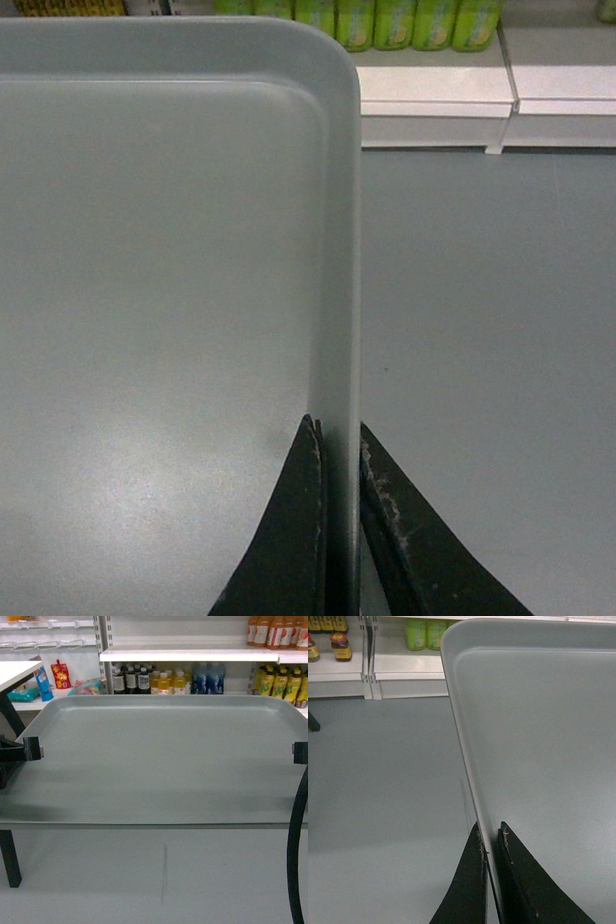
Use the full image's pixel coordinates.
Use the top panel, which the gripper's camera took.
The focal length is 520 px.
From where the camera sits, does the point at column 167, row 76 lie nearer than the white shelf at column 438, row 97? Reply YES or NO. YES
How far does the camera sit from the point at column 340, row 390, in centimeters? about 8.6 centimeters
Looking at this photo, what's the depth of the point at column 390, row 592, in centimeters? about 6.7 centimeters
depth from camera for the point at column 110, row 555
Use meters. about 0.092 meters
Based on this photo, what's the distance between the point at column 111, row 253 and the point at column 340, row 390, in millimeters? about 72 millimeters
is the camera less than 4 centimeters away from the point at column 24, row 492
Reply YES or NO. NO
